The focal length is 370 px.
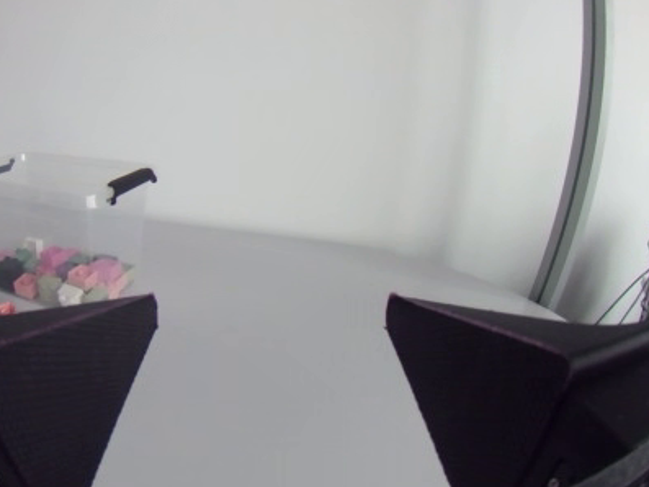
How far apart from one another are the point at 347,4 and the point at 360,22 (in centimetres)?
4.7

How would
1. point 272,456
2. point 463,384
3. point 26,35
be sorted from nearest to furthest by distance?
point 463,384 → point 272,456 → point 26,35

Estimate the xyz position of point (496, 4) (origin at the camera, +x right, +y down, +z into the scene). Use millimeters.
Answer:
(418, -529, 660)

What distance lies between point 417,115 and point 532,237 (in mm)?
461

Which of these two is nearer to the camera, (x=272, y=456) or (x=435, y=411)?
(x=435, y=411)

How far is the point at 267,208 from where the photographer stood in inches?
31.18

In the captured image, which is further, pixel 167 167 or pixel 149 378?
pixel 167 167

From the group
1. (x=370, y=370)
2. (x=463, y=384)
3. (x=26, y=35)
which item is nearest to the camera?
(x=463, y=384)

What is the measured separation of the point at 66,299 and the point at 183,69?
517 mm

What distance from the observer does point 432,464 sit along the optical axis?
30.3cm

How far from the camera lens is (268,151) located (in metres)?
0.746

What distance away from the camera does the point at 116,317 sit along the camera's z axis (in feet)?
0.240

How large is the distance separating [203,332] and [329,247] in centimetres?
38.6

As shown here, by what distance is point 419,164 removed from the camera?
78.5 centimetres

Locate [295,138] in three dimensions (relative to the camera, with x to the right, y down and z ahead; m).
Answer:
(-0.058, -0.216, 0.742)

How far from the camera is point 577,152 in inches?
22.45

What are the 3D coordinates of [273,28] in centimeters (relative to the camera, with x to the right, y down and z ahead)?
(-9.2, -43.0, 65.2)

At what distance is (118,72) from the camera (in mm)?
647

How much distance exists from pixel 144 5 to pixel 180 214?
1.568ft

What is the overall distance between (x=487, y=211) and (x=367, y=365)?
57.3 cm

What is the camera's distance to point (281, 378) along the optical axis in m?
0.396

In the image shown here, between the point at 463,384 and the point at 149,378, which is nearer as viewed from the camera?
the point at 463,384

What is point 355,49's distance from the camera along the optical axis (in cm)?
68.4
